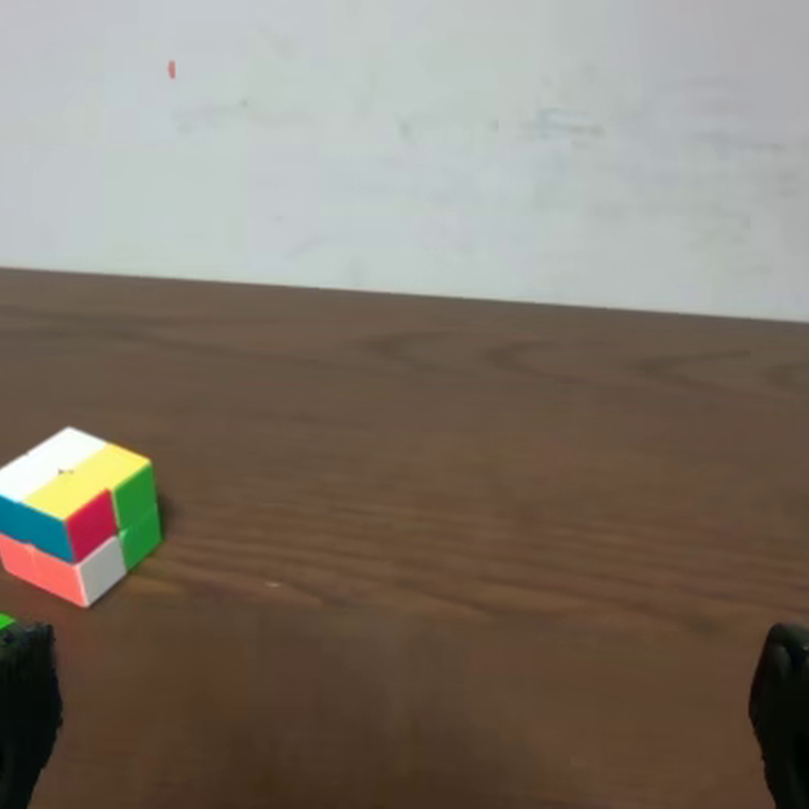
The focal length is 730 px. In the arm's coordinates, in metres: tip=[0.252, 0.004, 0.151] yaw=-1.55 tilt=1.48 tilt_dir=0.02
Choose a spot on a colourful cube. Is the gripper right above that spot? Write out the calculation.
Colourful cube: pixel (75, 515)
Going straight down, the gripper lands: below the picture
Error right in the picture ≈ -0.120 m
Error up in the picture ≈ 0.159 m
Picture right, in the arm's axes = (cos(yaw), sin(yaw)) = (cos(-1.55), sin(-1.55)) = (0.021, -1.000)
Picture up, in the arm's axes = (-sin(yaw), cos(yaw)) = (1.000, 0.021)
Move = error right * picture right + error up * picture up = -0.120 * (0.021, -1.000) + 0.159 * (1.000, 0.021) = (0.156, 0.123) m
Goal = tip + move = (0.252, 0.004) + (0.156, 0.123) = (0.408, 0.127) m
Distance to move = sqrt(0.156^2 + 0.123^2) = 0.199 m
Lined up (within 0.02 m)? 0.199 >= 0.02, so no
